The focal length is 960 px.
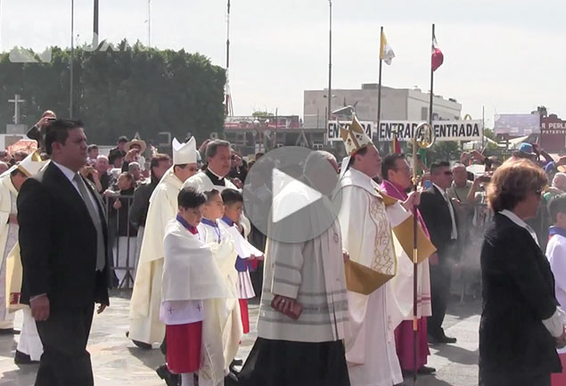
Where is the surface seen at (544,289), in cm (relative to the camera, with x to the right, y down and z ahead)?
(135, 50, 495)

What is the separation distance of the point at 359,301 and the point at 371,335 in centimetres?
31

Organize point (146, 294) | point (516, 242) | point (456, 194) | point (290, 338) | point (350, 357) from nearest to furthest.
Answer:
point (516, 242)
point (290, 338)
point (350, 357)
point (146, 294)
point (456, 194)

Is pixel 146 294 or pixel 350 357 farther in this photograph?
pixel 146 294

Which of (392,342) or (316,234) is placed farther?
(392,342)

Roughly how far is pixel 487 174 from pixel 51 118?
6939mm

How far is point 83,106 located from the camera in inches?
2277

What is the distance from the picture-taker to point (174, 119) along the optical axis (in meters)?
59.6

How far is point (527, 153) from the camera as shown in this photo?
1277 cm

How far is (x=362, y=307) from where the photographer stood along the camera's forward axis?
7.21 meters

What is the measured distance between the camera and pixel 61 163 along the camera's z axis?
5.87 m

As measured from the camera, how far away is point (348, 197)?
24.0ft

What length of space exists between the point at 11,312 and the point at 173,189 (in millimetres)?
1778

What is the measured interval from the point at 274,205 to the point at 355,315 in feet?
4.84

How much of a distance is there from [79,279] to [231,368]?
2.47 meters

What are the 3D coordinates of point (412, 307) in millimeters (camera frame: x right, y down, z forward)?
(1120, 997, 8312)

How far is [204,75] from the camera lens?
205 feet

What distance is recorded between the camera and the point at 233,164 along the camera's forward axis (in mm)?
14562

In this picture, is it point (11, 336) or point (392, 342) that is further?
point (11, 336)

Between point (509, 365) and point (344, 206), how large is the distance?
97.8 inches

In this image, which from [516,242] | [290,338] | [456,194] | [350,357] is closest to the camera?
[516,242]

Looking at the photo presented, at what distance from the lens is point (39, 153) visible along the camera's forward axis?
843 centimetres

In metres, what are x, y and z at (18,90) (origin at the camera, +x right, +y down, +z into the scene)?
(-16.64, -6.44, 60.28)
